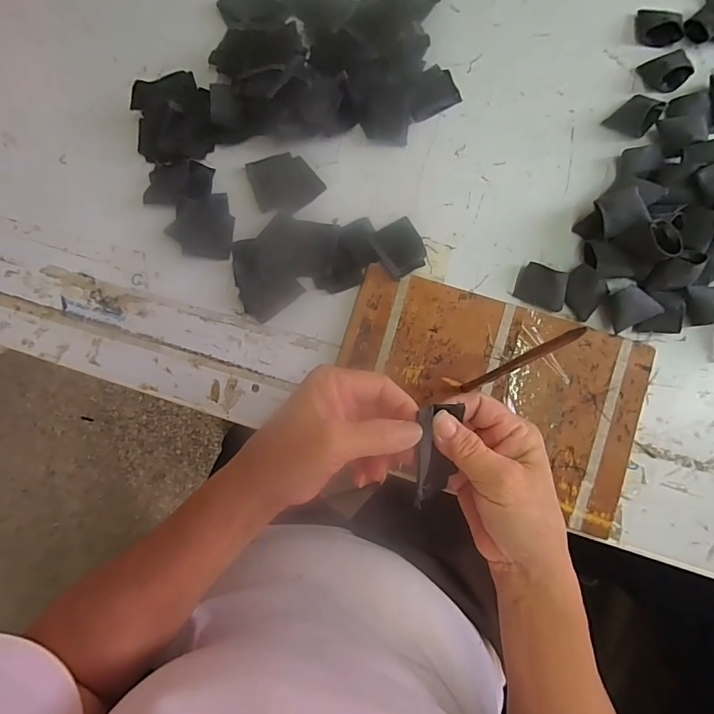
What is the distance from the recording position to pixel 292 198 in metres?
0.431

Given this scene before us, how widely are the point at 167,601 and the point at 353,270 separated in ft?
0.998

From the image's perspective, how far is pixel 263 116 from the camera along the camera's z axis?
438 mm

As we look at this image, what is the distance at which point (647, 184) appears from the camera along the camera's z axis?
1.299 feet

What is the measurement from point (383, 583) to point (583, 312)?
308mm

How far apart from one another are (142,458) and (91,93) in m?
0.995

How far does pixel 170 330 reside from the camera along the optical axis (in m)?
0.426

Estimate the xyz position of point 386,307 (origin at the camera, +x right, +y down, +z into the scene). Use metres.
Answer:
(0.028, -0.047, 0.404)

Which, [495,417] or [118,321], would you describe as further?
[118,321]

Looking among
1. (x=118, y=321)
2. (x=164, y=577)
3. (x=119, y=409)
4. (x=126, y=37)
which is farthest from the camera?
(x=119, y=409)

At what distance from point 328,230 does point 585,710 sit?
414mm

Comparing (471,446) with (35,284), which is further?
(35,284)

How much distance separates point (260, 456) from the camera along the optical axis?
23.5 cm

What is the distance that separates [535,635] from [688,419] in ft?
0.849

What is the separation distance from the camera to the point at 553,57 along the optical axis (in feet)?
1.456

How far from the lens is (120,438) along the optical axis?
1205 mm

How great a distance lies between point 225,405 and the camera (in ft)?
1.358

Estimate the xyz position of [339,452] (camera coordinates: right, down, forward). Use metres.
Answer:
(-0.009, 0.052, 0.230)

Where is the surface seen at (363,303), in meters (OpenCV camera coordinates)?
(0.007, -0.051, 0.407)

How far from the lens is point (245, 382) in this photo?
1.364 ft

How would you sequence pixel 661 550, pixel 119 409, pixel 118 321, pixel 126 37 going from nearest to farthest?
pixel 661 550 → pixel 118 321 → pixel 126 37 → pixel 119 409

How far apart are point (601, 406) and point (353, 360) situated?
22.8cm
